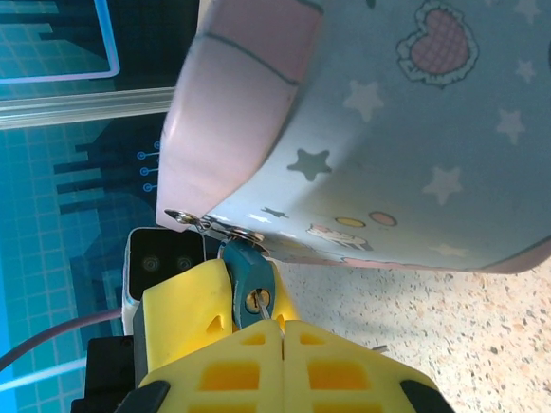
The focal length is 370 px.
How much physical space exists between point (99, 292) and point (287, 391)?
0.74m

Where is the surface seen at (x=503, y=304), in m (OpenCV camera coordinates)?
(0.095, 0.041, 0.153)

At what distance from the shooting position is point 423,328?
207mm

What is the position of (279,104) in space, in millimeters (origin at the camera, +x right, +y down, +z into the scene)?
(1, -17, 62)

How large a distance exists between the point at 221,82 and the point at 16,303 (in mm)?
786

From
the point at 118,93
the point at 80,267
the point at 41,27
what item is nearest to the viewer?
the point at 41,27

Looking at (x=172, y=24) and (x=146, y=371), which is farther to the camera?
(x=172, y=24)

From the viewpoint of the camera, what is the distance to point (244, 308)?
0.365ft

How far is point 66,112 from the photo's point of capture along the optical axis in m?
0.77

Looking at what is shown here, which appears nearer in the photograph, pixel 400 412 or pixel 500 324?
pixel 400 412

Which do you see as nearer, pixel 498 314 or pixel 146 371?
pixel 146 371

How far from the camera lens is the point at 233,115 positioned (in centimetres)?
6.4

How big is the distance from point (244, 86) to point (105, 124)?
83.2cm

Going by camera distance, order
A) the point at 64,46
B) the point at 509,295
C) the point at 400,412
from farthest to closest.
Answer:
the point at 64,46, the point at 509,295, the point at 400,412

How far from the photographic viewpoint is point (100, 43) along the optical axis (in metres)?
0.65

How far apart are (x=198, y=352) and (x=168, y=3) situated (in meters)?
0.66

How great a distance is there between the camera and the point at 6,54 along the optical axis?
619 mm

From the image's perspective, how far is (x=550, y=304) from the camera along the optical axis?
0.13 meters

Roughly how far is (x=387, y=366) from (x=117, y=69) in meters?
0.79

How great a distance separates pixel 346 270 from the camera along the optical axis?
0.921 feet

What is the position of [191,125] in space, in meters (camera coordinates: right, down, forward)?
(-0.015, -0.014, 0.066)

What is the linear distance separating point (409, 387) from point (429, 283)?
148 mm

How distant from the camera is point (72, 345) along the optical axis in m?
0.67
